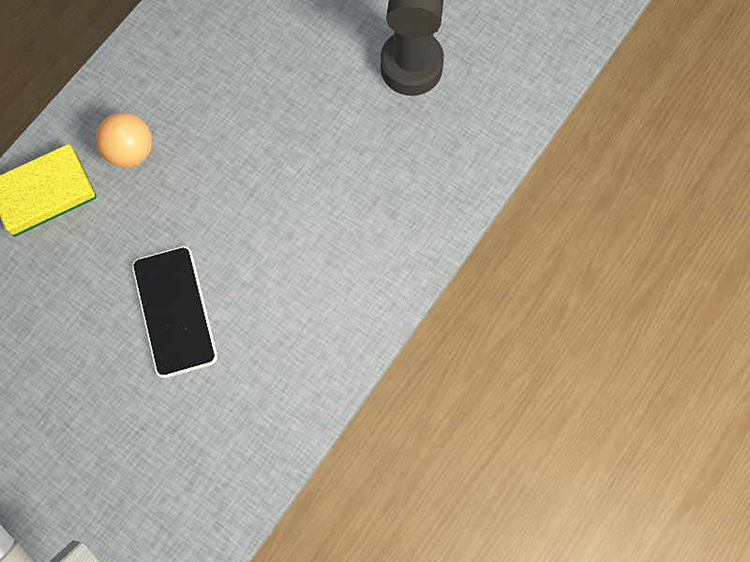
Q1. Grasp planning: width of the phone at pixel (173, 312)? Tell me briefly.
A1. Around 0.074 m, I'd say.

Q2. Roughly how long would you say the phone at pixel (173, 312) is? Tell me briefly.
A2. Estimated 0.151 m.

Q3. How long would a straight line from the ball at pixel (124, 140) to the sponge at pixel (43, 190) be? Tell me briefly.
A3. Approximately 0.121 m.

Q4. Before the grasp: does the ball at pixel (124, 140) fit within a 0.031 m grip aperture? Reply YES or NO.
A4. NO.

